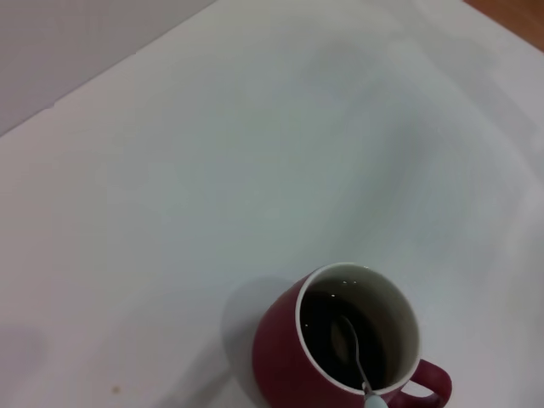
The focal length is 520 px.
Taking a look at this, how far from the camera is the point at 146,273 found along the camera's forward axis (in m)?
0.370

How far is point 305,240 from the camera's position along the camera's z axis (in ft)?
1.387

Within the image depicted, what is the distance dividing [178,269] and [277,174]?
5.05 inches

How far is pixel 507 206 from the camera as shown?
1.674ft

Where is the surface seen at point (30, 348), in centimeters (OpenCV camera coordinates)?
(-14.6, 8.8, 32.3)

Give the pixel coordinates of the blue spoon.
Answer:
(374,401)

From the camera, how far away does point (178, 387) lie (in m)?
0.335

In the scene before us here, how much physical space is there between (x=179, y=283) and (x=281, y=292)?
0.252 ft

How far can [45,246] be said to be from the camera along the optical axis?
360 millimetres

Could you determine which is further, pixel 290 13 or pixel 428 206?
pixel 290 13

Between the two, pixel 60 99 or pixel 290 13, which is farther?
pixel 290 13

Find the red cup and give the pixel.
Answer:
(277, 358)

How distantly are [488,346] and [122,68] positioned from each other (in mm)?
389

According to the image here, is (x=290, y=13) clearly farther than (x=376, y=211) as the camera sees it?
Yes

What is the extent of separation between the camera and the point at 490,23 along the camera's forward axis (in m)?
0.690

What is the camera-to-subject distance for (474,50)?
64.4cm

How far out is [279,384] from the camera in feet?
0.990

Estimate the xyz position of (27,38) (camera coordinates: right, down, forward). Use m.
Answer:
(-0.164, -0.115, 0.359)

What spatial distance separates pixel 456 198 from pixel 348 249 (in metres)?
0.139
